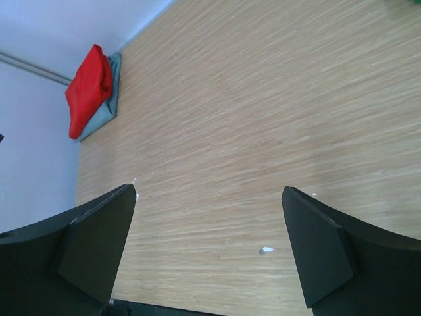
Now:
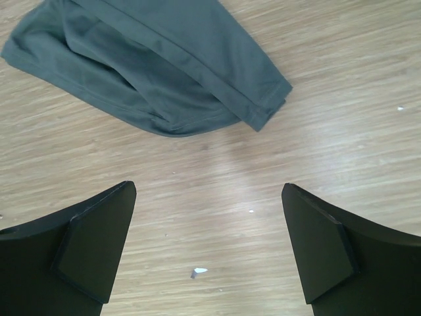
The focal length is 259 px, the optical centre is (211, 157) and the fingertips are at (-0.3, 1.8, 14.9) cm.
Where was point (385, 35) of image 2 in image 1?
out of view
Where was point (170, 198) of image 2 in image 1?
[251, 183]
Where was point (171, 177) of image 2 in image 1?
[254, 166]
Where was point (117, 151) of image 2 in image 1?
[222, 149]
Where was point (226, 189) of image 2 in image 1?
[294, 175]
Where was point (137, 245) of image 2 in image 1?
[223, 223]
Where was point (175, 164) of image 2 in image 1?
[258, 156]
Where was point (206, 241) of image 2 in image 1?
[275, 221]
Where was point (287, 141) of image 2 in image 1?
[346, 132]
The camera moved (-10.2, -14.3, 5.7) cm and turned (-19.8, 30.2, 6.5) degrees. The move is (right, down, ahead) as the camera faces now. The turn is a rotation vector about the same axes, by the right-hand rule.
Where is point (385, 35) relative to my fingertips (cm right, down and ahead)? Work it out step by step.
Match in image 1: out of view, so can't triangulate
Depth by eye ≈ 24.5 cm
Right of the camera ≈ 16.8 cm
Down from the camera ≈ -11.8 cm
Offset = (right, down, depth) - fingertips = (16.8, -11.8, 24.5) - (-0.3, 1.8, 14.9) = (17.1, -13.6, 9.6) cm
Between the fingers? no
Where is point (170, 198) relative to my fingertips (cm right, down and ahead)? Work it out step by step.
Match in image 1: (251, 183)
Lens distortion: small
Without the rotation = (251, 183) rotated by (19.8, -30.2, -6.5) degrees = (105, 92)
Parallax in y = 92 - 198 = -106 px
Pixels from centre = 92 - 157 = -65 px
Depth = (focal length × move down - pixels from centre × move ahead) / parallax = (259 × (-14.3) - (-65) × 5.7) / (-106) = (-3703.7 - (-370.5)) / (-106) = -3333.2 / (-106) = 31.4 cm
Right of the camera = (x - centre x) × depth / focal length = (170 - 211) × 31.4 / 259 = -5.0 cm
Down from the camera = (y - centre y) × depth / focal length = (198 - 157) × 31.4 / 259 = 5.0 cm
Offset = (right, down, depth) - fingertips = (-5.0, 5.0, 31.4) - (-0.3, 1.8, 14.9) = (-4.7, 3.2, 16.5) cm
Between the fingers? no
